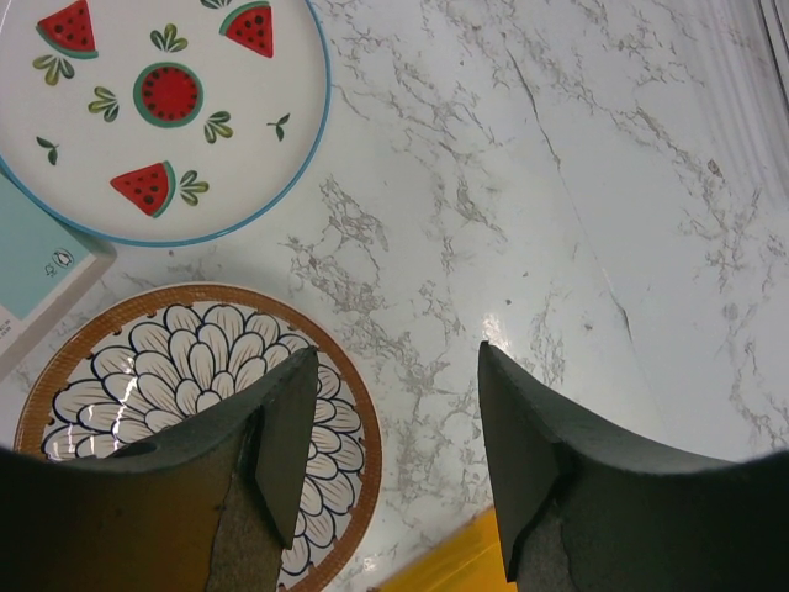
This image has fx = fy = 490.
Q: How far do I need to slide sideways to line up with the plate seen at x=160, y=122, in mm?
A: 149 millimetres left.
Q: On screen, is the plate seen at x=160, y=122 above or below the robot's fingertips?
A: Above.
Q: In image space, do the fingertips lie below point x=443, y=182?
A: Yes.
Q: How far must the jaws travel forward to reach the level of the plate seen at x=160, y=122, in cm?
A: Roughly 19.5 centimetres.
